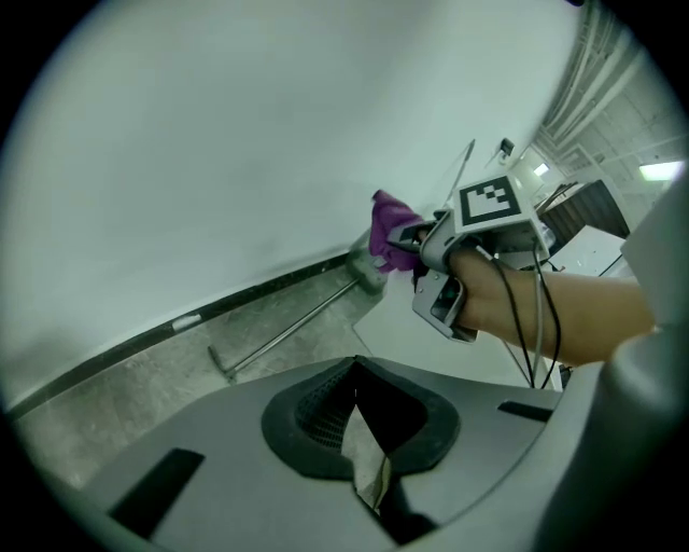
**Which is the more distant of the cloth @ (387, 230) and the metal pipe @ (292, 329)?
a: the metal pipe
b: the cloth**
a

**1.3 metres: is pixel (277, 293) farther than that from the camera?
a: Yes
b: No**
b

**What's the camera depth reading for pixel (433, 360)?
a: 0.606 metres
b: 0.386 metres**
b

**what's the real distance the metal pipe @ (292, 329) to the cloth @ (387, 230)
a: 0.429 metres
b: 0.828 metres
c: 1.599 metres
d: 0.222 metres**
a

